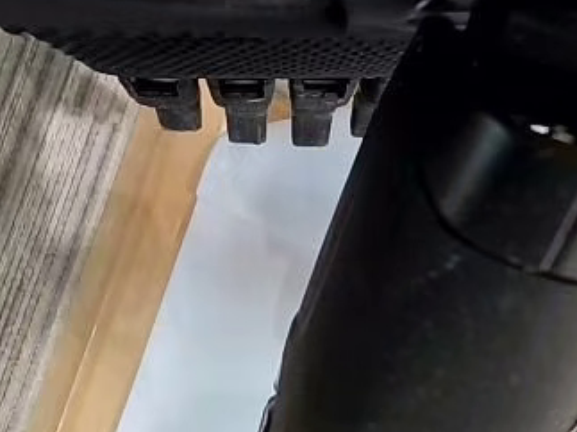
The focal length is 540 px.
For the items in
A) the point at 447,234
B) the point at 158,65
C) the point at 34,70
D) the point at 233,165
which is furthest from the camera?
the point at 34,70

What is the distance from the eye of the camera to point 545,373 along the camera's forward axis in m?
0.06

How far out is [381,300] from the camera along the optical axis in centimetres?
6.4

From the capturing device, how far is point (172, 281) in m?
0.45

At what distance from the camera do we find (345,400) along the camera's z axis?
0.07 meters

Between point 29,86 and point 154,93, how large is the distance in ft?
1.34

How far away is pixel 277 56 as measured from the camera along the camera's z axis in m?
0.09

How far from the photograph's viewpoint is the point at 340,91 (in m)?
0.15

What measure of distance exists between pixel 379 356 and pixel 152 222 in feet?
1.47

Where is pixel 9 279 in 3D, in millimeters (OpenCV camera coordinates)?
(-272, 61, 541)

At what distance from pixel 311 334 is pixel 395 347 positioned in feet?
0.04

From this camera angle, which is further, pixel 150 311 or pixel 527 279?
pixel 150 311

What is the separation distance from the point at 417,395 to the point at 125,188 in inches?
20.30

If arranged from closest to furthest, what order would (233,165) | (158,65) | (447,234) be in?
1. (447,234)
2. (158,65)
3. (233,165)

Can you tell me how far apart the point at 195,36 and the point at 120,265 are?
1.535ft

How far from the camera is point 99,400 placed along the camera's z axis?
1.599ft

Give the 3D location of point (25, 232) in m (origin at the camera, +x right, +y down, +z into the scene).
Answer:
(-0.257, 0.016, 0.539)

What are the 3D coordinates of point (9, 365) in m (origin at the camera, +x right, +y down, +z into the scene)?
(-0.279, 0.149, 0.562)

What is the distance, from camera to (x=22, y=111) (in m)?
0.51

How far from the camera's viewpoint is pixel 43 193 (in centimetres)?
53.9

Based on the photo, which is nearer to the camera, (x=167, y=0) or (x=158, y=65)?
(x=167, y=0)

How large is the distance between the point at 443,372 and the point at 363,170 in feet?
0.08

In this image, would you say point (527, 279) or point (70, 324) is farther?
point (70, 324)
